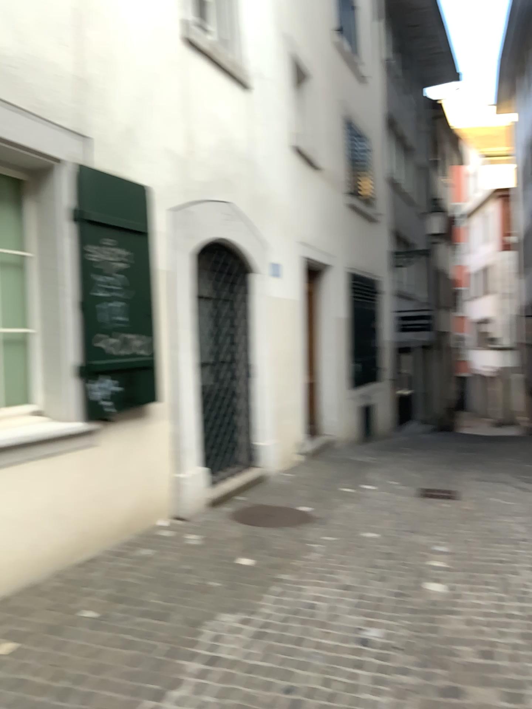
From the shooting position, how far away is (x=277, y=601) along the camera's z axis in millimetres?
3203

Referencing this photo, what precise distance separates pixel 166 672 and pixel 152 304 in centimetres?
291

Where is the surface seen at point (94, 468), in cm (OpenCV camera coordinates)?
(-116, 82, 402)

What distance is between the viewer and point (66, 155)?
3826 mm

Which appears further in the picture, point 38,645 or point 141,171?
point 141,171

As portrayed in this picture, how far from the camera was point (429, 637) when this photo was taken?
9.13 feet

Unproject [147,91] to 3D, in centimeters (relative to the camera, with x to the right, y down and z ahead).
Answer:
(-91, -198, 458)

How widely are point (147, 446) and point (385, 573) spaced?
2.03 metres

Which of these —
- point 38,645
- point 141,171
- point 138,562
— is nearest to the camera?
point 38,645

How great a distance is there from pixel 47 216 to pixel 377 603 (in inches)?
121

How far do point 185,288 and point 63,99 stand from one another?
5.71 feet

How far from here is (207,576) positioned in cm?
357

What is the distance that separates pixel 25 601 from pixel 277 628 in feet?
4.62

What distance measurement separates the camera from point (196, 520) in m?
4.77

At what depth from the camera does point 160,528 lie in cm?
452

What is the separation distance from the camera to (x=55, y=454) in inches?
146

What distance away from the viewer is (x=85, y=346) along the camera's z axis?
394 cm

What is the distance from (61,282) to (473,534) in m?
3.39

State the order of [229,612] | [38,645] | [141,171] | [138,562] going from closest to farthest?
[38,645] < [229,612] < [138,562] < [141,171]

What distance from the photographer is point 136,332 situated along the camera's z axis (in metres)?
4.40

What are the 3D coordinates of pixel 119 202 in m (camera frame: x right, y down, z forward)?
(-1.03, -1.02, 4.17)

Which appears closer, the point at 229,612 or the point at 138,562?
the point at 229,612

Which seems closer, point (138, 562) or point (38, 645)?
point (38, 645)
